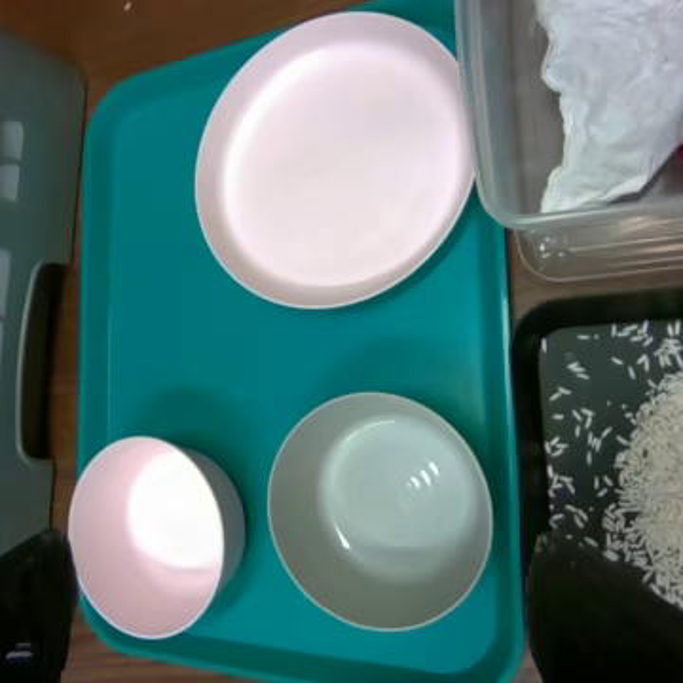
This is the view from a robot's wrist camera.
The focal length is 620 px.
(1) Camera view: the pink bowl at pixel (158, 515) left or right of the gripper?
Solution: Left.
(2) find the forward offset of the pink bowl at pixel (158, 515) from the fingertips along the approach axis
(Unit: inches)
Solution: Around 10.2 inches.
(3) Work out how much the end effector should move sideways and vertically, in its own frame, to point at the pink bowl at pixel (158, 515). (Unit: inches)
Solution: Left: 3.8 inches, then down: 8.3 inches.
